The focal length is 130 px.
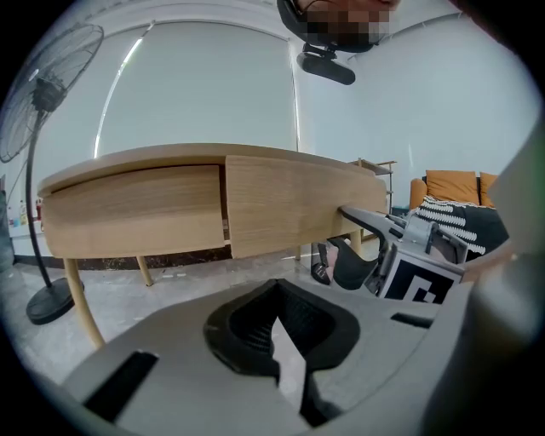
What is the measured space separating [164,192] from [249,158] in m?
0.111

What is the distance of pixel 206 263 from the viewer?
27.71 inches

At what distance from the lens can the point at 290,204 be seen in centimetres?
16.1

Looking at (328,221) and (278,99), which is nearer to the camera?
(328,221)

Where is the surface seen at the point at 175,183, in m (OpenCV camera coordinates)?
(-0.117, -0.041, 0.131)

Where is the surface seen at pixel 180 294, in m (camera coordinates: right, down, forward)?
(-0.397, 0.331, 0.430)

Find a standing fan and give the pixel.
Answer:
(31, 172)

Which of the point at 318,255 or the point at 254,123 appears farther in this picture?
the point at 254,123

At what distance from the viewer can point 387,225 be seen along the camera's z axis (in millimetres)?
135

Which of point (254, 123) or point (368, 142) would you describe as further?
point (368, 142)

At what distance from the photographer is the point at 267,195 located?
14.7 cm

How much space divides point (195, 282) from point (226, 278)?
0.152 meters

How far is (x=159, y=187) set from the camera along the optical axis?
12.5 centimetres

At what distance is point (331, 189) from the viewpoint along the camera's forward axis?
187 millimetres

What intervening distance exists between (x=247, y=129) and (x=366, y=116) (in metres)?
1.665

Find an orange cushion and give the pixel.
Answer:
(451, 187)

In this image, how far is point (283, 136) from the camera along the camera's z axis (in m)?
1.051

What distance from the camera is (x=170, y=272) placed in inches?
22.32

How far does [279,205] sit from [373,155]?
6.265 feet
